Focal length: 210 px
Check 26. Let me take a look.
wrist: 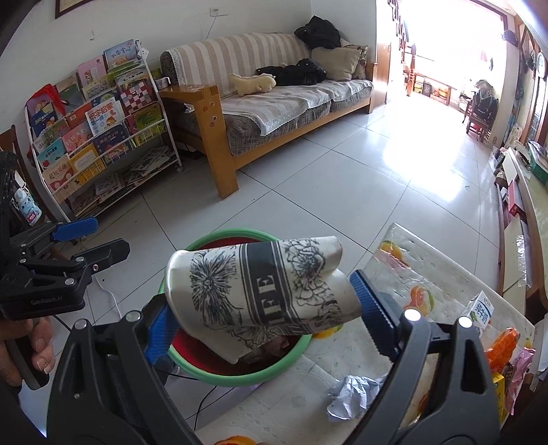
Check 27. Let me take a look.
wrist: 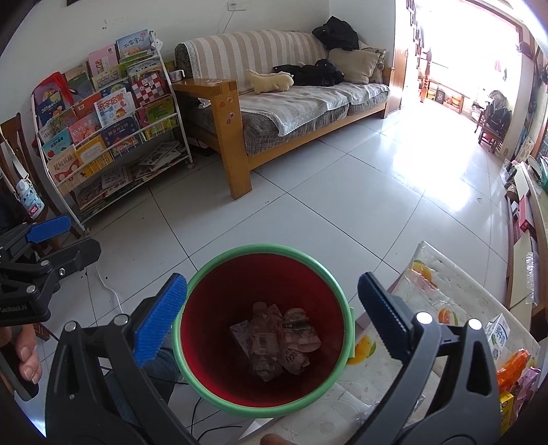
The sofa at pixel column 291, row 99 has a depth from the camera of 1.07 m.
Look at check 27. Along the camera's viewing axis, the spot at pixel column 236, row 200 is 1.09 m out.
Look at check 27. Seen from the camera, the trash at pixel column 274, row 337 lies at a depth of 0.36 m.
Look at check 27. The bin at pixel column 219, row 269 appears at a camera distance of 0.31 m.
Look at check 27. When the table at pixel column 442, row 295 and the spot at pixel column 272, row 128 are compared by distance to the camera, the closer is the table at pixel column 442, row 295.
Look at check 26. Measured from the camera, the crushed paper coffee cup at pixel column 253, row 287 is 0.08 m away.
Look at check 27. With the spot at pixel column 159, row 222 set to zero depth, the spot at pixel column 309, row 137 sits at 0.18 m.
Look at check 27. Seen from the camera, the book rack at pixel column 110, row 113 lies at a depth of 0.82 m.
